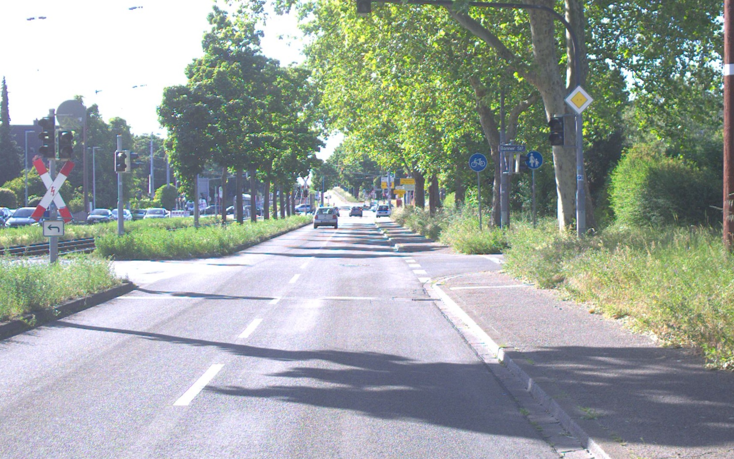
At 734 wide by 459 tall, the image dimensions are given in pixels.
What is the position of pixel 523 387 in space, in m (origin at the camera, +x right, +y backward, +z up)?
(1.31, -12.42, -1.32)

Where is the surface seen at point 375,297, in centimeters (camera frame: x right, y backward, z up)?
(14, -2394, -109)

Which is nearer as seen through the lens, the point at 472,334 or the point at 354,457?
the point at 354,457

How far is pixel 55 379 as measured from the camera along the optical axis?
501 inches

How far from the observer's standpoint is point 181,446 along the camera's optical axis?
9.26 meters

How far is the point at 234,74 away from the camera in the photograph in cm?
5896

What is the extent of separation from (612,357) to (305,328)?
5413 mm

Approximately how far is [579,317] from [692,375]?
20.5 ft

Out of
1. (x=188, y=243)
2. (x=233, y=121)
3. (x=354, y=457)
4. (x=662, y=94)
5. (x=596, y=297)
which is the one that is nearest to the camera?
(x=354, y=457)

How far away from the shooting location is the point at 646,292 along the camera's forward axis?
58.5ft

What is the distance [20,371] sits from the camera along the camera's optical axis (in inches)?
525

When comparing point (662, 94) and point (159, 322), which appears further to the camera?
point (662, 94)

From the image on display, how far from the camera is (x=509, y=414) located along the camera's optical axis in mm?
10817

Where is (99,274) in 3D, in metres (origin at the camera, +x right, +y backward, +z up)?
(-4.32, -23.88, -0.72)

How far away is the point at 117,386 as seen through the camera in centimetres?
1234

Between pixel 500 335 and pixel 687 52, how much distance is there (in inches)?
879

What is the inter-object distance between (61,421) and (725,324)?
6365mm

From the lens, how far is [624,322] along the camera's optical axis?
56.5ft

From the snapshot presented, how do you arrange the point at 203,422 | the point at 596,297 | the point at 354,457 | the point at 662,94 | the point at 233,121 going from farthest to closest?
the point at 233,121, the point at 662,94, the point at 596,297, the point at 203,422, the point at 354,457

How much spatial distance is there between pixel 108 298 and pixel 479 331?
759cm

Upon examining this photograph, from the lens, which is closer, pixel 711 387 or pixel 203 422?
pixel 203 422

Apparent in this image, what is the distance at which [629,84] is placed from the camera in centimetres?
4378

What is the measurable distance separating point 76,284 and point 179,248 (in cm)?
1901
